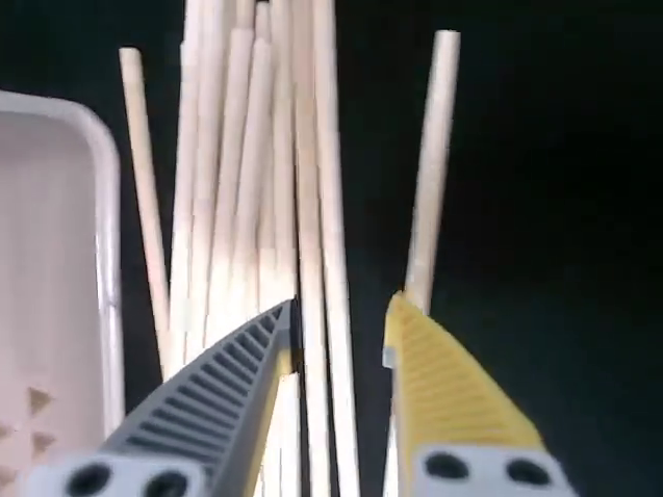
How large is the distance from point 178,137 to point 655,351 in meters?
0.148

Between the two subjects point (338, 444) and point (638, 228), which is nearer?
point (638, 228)

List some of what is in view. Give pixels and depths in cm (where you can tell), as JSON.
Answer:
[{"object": "pale rounded wall", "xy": [60, 260]}, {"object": "single stick", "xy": [434, 155], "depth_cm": 12.8}]

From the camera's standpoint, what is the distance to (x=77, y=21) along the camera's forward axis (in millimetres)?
147

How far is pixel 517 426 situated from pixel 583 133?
0.245 ft

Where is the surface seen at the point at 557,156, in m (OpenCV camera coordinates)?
(0.057, -0.023, 0.122)

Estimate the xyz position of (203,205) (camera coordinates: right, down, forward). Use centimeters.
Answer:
(-4.1, -1.4, 14.9)

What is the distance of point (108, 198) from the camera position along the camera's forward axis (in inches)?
5.96

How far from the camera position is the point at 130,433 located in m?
0.082

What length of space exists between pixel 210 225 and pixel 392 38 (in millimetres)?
77

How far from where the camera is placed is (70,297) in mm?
159

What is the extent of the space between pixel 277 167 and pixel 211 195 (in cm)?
2.4

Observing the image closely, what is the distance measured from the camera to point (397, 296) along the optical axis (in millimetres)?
135

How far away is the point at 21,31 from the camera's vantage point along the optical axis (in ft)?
0.500

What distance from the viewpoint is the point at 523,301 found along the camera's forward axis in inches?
5.23

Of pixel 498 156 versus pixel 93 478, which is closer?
pixel 93 478

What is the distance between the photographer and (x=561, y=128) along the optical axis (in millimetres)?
120

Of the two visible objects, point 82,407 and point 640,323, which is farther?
point 82,407
